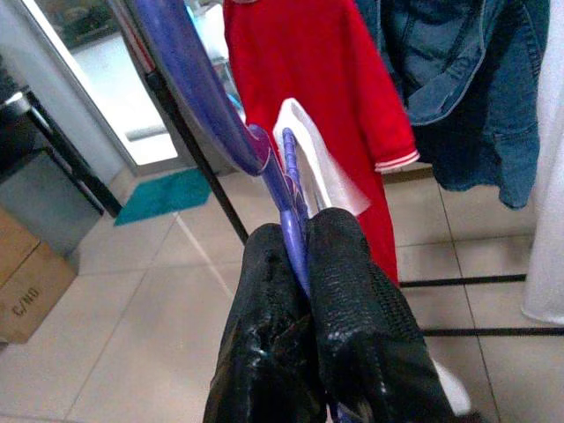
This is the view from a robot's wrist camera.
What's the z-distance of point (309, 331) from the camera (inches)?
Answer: 2.5
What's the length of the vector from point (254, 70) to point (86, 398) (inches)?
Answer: 37.4
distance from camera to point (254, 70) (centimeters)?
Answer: 53.3
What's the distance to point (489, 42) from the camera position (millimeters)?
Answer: 380
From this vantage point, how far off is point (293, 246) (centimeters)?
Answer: 7.4
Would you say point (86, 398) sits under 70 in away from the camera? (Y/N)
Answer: Y
